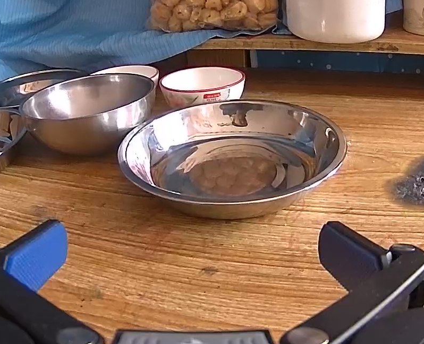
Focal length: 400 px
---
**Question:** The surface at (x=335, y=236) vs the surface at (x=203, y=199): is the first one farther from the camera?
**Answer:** No

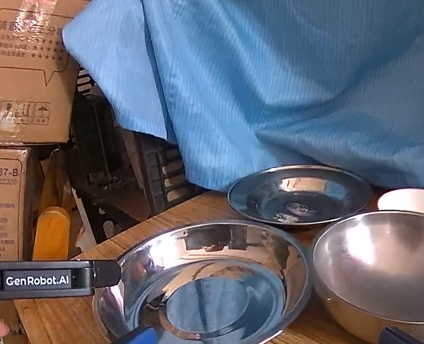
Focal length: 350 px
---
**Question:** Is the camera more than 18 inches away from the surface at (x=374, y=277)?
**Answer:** No

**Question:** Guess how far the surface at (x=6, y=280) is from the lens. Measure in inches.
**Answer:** 6.0

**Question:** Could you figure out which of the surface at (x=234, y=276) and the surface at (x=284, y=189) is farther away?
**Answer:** surface at (x=284, y=189)

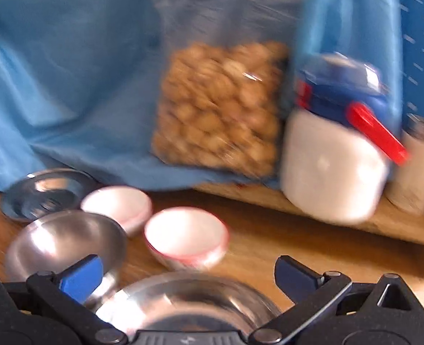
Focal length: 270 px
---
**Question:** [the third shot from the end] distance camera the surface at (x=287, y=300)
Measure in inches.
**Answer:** 7.4

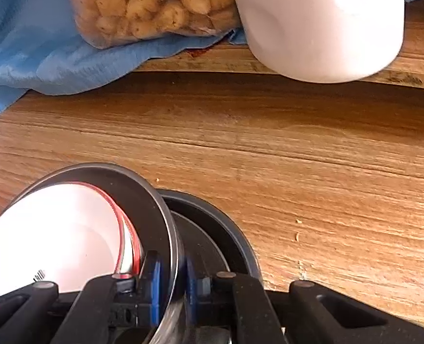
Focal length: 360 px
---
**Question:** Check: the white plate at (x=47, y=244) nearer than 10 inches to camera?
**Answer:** Yes

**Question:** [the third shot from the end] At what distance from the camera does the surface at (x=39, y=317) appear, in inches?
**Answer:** 10.5

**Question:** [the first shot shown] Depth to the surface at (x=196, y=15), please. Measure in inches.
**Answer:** 16.9

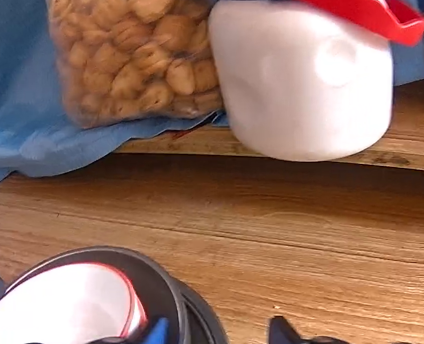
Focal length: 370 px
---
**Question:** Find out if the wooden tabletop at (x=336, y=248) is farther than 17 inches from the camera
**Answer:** No

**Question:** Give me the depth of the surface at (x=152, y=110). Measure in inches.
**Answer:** 11.1

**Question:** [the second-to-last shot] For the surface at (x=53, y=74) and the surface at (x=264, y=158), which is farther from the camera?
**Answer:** surface at (x=53, y=74)

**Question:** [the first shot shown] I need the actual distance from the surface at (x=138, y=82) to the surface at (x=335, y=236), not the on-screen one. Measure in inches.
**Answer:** 11.3

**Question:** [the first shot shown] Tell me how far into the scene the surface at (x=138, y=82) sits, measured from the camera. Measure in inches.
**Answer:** 14.2

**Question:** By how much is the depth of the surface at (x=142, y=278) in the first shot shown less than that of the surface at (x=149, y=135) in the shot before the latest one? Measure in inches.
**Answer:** 4.5

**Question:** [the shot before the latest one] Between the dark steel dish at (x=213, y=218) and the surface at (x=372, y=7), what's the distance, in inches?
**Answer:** 5.7

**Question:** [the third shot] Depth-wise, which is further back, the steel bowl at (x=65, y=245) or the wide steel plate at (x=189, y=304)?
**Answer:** steel bowl

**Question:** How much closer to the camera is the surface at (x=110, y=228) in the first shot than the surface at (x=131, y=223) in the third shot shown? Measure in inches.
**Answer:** 1.7

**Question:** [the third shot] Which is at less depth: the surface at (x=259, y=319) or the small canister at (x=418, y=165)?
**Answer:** surface at (x=259, y=319)

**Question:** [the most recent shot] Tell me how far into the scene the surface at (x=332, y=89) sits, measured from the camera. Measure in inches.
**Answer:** 7.2

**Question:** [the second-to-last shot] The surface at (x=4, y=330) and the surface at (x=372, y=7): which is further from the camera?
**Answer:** surface at (x=372, y=7)

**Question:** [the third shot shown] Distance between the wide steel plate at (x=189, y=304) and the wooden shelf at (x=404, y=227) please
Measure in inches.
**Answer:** 9.8

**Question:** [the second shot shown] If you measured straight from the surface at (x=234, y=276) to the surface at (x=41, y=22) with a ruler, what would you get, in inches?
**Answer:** 14.8

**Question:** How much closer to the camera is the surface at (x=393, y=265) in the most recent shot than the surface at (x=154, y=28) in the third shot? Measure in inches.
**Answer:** 5.3

